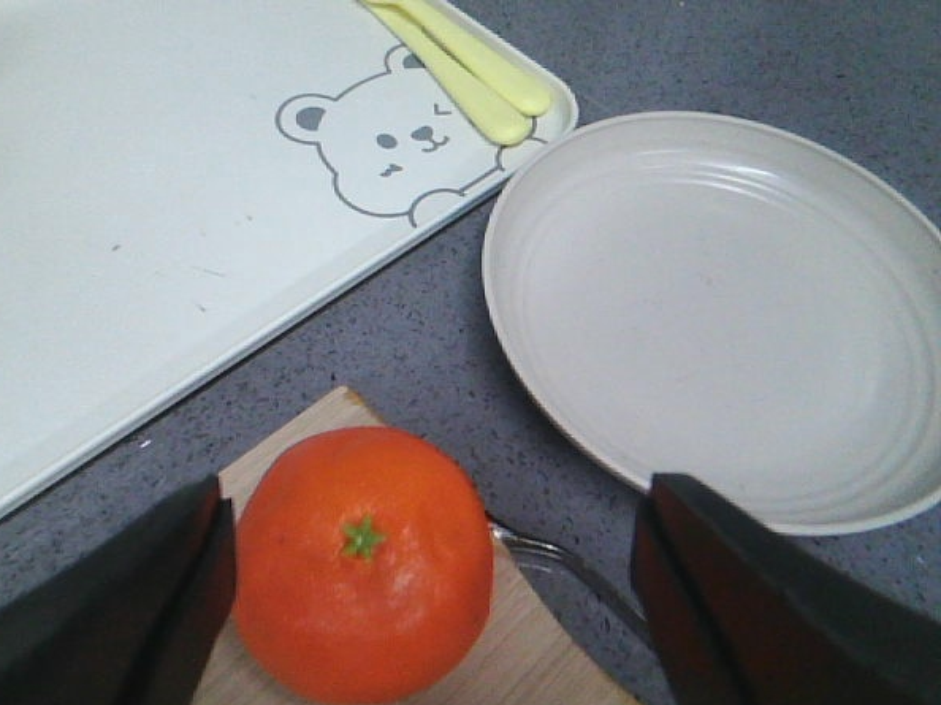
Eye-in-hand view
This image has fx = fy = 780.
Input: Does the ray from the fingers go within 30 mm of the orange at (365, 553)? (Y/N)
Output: N.
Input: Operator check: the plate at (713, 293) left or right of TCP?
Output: Right.
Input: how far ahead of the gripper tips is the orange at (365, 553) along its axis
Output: Around 63 mm.
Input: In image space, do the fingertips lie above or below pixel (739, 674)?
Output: Above.
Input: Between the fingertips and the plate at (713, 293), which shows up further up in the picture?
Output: The plate at (713, 293).
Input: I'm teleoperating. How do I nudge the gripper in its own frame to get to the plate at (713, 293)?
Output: Right: 121 mm, then down: 23 mm, then forward: 220 mm.
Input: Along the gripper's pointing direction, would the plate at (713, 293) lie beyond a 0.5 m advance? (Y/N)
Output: N.
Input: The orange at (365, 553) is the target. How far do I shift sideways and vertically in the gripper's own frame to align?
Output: Left: 16 mm, then down: 41 mm.
